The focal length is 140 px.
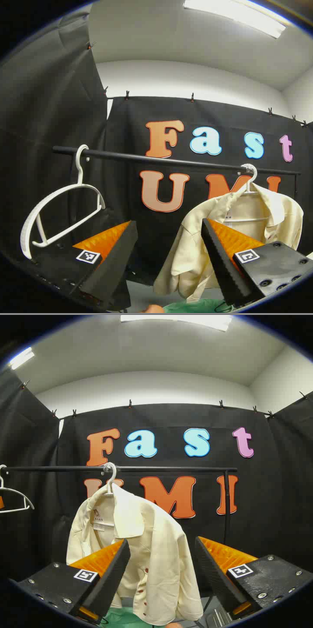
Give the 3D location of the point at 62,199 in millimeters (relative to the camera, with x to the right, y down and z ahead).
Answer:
(-442, 222, 512)

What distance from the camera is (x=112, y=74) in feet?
5.974

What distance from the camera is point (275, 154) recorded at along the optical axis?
32.78 inches

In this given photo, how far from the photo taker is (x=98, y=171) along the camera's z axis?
34.69 inches

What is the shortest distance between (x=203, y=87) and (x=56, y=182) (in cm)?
211.4

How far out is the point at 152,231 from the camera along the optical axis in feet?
2.813

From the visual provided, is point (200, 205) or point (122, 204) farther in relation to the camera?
point (122, 204)

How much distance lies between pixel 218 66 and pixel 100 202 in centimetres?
276.0

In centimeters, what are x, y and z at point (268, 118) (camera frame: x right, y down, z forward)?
(104.3, -42.7, 95.7)

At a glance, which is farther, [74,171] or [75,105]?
[75,105]

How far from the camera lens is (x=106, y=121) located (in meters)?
1.088

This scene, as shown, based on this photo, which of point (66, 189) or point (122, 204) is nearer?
point (66, 189)

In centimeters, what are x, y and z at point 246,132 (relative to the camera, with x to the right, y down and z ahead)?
(71.2, -22.5, 93.0)

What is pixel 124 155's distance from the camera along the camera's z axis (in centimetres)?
29.0

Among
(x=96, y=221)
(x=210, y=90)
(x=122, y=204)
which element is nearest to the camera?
(x=96, y=221)

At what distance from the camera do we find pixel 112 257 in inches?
2.69

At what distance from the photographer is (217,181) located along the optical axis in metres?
0.858

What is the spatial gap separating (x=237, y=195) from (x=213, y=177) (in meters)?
0.556

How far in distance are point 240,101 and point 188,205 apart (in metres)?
1.885

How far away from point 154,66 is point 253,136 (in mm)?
1981

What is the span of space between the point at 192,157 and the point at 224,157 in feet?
0.755

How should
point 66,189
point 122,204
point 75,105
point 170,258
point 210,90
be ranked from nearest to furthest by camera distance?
point 66,189 < point 170,258 < point 75,105 < point 122,204 < point 210,90

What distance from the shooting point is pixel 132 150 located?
3.270 feet
